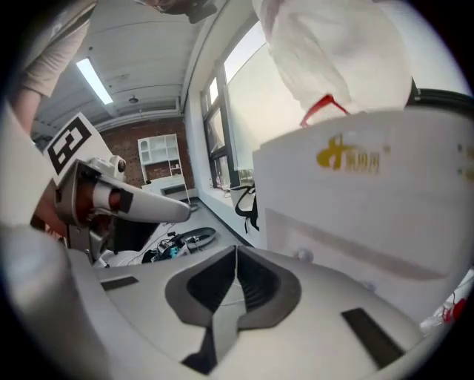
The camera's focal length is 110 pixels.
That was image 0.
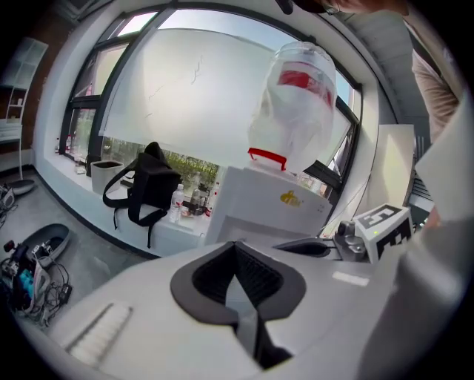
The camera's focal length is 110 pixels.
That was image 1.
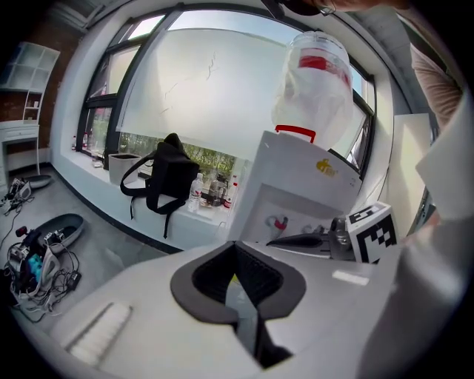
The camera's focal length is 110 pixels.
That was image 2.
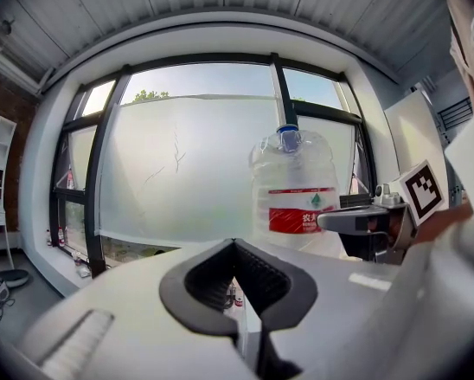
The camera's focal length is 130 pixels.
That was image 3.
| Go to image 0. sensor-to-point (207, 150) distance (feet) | 7.5 |
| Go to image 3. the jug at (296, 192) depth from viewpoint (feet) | 0.9 |
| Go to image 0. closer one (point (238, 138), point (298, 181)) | point (298, 181) |
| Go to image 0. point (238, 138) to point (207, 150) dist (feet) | 3.7 |
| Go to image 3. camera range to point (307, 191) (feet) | 0.9 |
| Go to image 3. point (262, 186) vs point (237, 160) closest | point (262, 186) |
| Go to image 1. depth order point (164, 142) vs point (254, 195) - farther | point (164, 142) |
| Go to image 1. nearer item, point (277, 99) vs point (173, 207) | point (277, 99) |
